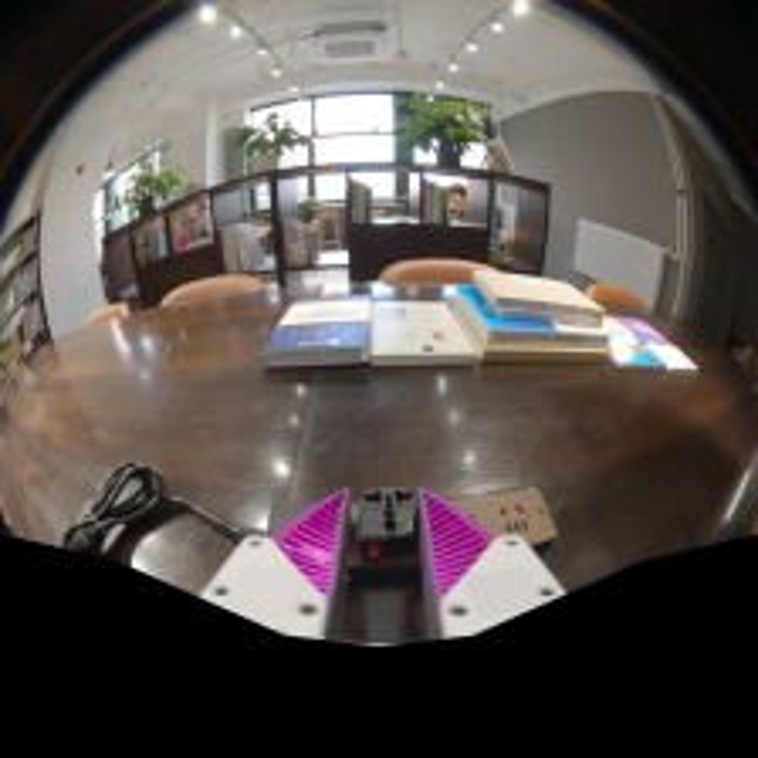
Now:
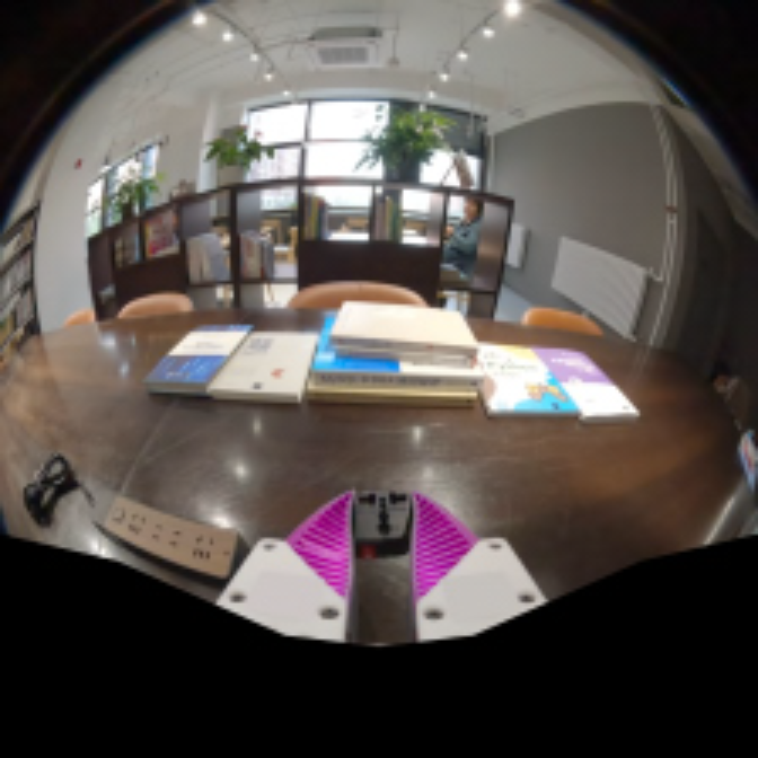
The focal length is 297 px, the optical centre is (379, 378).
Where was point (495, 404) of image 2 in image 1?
[619, 359]
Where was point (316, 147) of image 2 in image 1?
[324, 141]
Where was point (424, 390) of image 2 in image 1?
[574, 347]
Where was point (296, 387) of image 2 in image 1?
[469, 347]
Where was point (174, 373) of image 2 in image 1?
[308, 342]
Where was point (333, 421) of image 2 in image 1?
[517, 377]
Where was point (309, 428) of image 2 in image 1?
[502, 385]
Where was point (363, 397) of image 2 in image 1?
[531, 355]
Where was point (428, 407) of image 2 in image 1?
[577, 363]
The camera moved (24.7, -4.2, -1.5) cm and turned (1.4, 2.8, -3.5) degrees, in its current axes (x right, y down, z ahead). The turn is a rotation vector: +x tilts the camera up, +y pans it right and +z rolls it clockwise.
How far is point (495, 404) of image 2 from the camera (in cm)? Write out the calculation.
Same point in image 1: (619, 359)
Lens distortion: too large to triangulate
Estimated depth ≈ 46.4 cm
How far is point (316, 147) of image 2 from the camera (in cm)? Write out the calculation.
Same point in image 1: (324, 141)
Lens distortion: too large to triangulate
Estimated depth ≈ 451.5 cm
